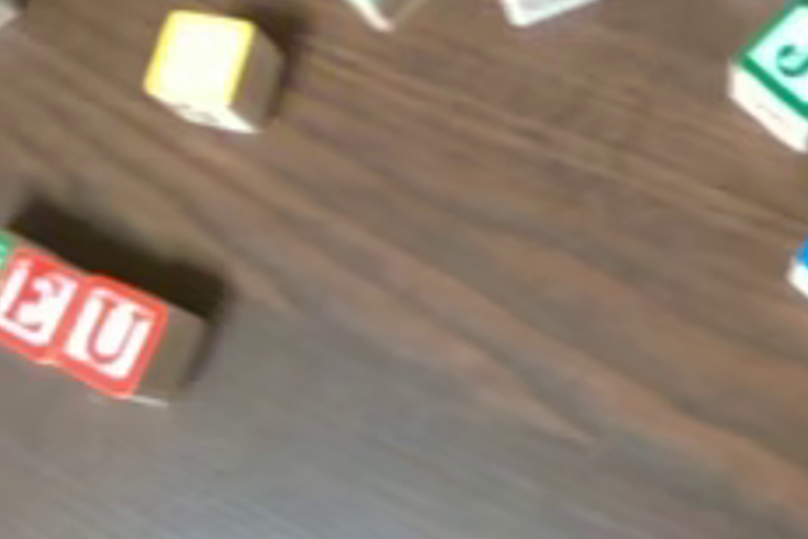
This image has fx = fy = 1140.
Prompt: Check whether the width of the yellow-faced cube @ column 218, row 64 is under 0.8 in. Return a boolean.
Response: False

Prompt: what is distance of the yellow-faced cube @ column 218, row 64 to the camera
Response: 372 mm

